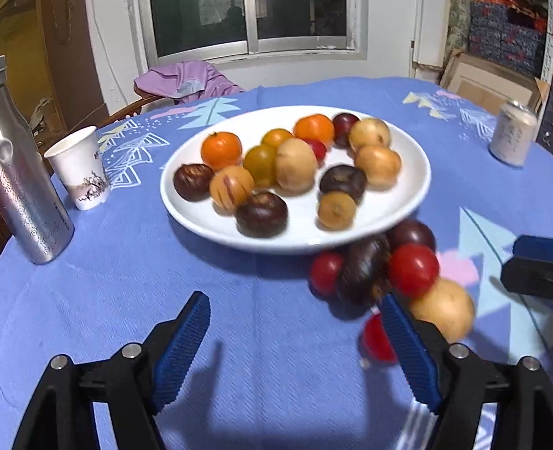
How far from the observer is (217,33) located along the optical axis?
3.835 ft

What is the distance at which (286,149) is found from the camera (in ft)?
0.742

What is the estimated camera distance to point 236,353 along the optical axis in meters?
0.150

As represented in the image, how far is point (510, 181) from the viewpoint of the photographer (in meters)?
0.259

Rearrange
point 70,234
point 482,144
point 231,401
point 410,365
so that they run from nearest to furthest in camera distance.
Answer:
point 410,365 → point 231,401 → point 70,234 → point 482,144

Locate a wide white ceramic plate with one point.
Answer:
[407, 195]

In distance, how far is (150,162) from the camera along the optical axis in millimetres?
343

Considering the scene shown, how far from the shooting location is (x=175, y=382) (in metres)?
0.074

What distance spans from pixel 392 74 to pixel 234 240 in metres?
1.561

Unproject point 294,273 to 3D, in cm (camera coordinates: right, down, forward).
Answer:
(1.2, 3.4, 19.2)

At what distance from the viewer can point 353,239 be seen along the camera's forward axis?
161 mm

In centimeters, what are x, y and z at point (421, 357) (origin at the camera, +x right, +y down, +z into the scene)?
(4.4, 4.1, 6.9)

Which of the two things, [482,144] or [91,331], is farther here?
[482,144]

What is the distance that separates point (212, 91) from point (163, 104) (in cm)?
27.3

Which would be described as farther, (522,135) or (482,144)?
(482,144)

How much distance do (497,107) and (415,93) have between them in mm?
867

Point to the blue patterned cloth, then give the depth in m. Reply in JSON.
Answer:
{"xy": [120, 280], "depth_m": 0.197}

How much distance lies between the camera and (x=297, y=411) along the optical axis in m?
0.121

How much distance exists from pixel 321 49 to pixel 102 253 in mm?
1480
